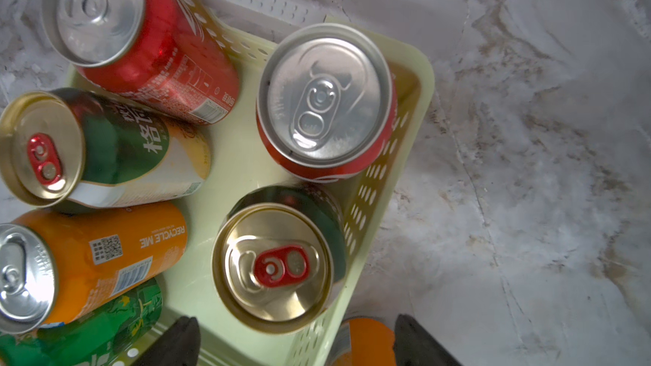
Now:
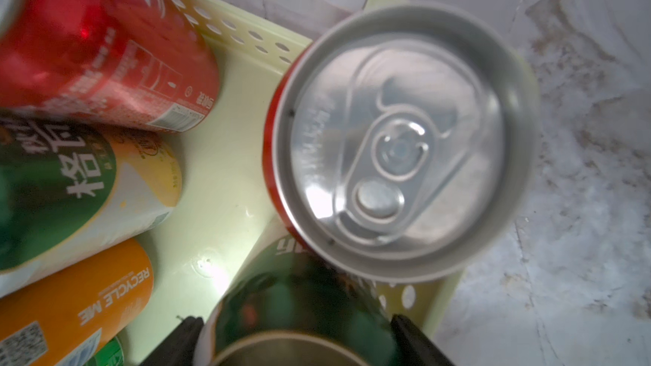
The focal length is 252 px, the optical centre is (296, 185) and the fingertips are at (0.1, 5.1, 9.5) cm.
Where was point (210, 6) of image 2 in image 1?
[233, 34]
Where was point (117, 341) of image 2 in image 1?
[159, 286]
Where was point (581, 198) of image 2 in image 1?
[532, 171]
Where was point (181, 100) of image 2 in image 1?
[211, 96]
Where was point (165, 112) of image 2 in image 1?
[201, 104]
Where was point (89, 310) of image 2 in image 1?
[146, 240]
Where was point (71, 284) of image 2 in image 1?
[137, 219]
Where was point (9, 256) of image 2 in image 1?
[112, 177]
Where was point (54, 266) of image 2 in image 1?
[130, 198]
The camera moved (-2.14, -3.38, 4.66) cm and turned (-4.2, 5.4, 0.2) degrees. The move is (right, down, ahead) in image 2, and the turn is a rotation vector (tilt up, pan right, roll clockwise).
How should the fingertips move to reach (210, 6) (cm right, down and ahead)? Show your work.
Same point in image 1: (233, 34)
Lens distortion: small
Corrected for the turn = (233, 34) rotated by (4.2, -5.4, -0.2) degrees = (203, 3)
Disparity in x = 203 - 210 = -7 px, too small to triangulate
Depth ≈ 11.8 cm
Right of the camera ≈ -4.0 cm
Down from the camera ≈ -7.8 cm
From the fingertips = (right, down, depth) - fingertips = (-4.0, -7.8, 11.8) - (0.1, 5.1, 9.5) = (-4.1, -12.9, 2.3) cm
Would closing now pinch that exact spot? no
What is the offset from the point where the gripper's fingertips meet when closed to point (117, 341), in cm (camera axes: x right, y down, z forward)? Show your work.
Same point in image 1: (159, 286)
Lens distortion: small
Corrected for the turn = (159, 286) rotated by (4.2, -5.4, -0.2) degrees = (131, 271)
Disparity in y = 271 - 341 = -70 px
Pixels from centre = 271 - 185 = 86 px
Depth = (focal length * move down - pixels from centre * move ahead) / disparity = (252 * (-3.38) - 86 * 4.66) / (-70) = (-851.76 - 400.76) / (-70) = -1252.52 / (-70) = 17.9 cm
Right of the camera ≈ -12.7 cm
Down from the camera ≈ 10.4 cm
From the fingertips = (right, down, depth) - fingertips = (-12.7, 10.4, 17.9) - (0.1, 5.1, 9.5) = (-12.8, 5.3, 8.4) cm
Would closing now pinch that exact spot? no
